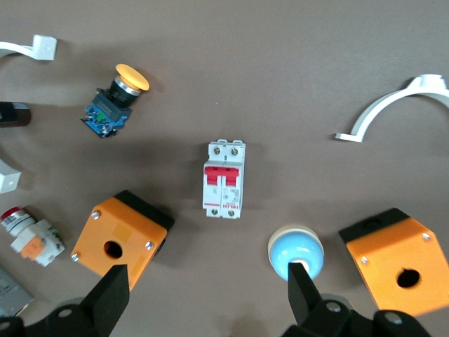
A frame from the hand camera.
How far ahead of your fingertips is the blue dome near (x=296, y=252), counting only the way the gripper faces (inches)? 5 inches in the pointing direction.
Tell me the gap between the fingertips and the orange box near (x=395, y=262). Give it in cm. I estimate 19 centimetres.
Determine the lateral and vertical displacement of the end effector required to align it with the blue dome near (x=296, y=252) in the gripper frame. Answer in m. The gripper should go 0.09 metres right and 0.04 metres down.
